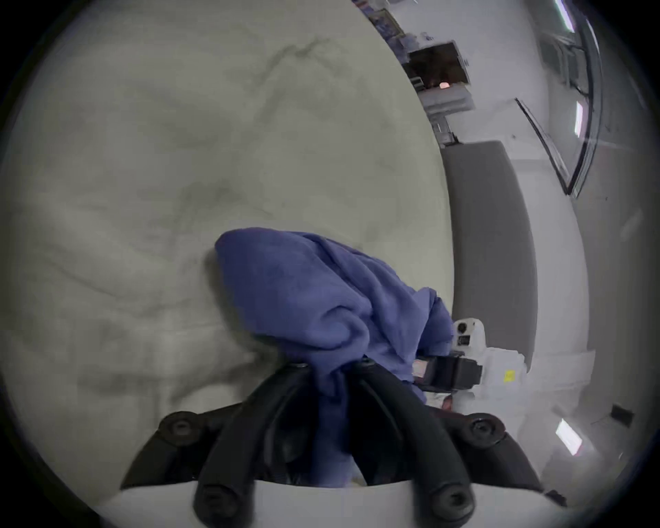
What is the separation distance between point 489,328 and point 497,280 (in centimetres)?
25.0

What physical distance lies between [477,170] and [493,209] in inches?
12.29

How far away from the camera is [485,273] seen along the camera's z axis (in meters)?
0.81

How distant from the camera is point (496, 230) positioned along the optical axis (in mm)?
810

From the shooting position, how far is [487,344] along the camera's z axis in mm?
710

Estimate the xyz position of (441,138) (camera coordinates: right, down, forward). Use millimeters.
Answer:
(3521, -3997, 4676)

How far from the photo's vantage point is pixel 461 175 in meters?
1.00

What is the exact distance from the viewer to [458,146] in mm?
1040

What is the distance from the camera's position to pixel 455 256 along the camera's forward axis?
36.73 inches

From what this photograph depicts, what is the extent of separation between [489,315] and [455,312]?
18.7 cm

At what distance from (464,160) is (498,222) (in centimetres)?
51.1

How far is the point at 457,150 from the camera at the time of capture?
1042 mm

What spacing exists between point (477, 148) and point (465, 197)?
441 millimetres

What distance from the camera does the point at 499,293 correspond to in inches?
29.19

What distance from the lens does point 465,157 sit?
1.00 m

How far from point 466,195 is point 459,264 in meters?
0.45

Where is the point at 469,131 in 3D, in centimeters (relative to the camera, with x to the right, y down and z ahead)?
(507.5, -486.1, 483.5)

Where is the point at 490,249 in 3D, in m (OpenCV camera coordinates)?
(0.854, -0.081, 0.819)
